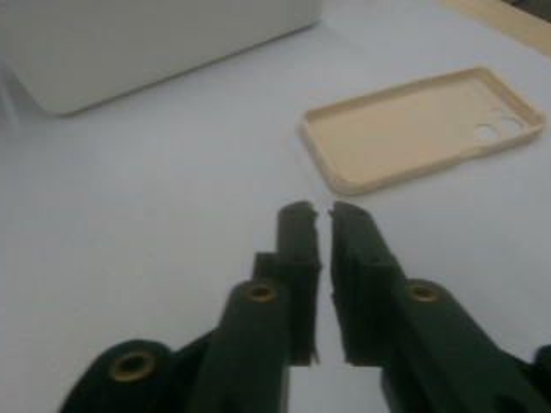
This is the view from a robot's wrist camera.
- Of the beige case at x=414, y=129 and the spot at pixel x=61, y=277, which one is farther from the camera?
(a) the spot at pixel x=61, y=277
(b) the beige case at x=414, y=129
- (b)
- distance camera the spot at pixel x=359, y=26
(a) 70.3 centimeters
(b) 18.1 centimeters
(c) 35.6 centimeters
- (c)
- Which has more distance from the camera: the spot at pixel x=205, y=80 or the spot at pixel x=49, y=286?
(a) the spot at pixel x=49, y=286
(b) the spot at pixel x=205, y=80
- (b)
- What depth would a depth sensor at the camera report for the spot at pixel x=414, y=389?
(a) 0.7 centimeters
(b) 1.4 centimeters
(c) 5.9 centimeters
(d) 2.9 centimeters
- (c)
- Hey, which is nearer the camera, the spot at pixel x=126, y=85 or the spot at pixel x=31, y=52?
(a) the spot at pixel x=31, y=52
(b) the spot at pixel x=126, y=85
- (a)
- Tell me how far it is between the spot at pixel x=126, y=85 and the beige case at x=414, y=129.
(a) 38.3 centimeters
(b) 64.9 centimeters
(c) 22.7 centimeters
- (c)
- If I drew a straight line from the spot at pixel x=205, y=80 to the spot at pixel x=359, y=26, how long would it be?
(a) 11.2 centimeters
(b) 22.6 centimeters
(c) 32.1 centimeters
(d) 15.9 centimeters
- (d)
